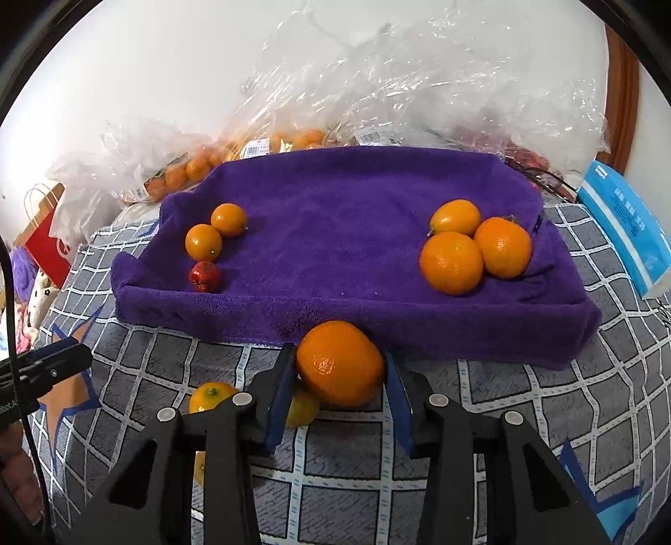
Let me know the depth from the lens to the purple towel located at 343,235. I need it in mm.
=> 203
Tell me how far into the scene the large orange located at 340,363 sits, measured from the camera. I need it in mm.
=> 99
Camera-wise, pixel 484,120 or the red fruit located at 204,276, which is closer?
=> red fruit located at 204,276
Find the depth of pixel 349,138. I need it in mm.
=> 274
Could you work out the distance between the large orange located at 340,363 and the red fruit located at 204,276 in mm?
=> 123
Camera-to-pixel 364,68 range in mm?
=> 239
